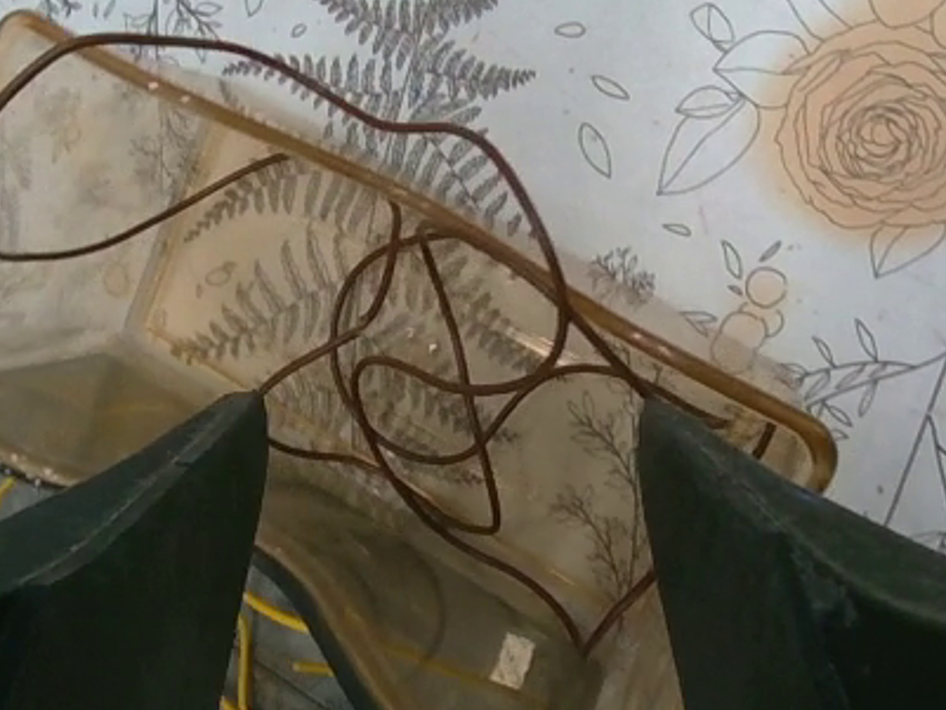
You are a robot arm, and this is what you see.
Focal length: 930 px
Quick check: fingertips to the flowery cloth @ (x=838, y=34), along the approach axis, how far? 77mm
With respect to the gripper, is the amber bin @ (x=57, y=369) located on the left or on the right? left
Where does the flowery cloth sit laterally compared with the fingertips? right by 76mm
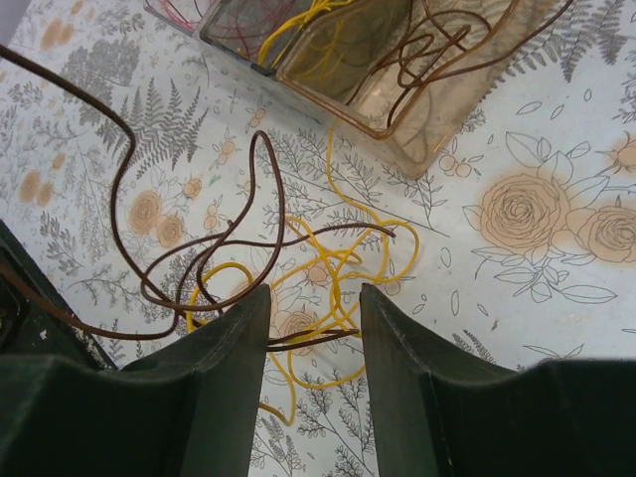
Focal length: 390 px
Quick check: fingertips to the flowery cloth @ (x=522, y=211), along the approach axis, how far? 58mm
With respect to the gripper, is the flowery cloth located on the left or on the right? right
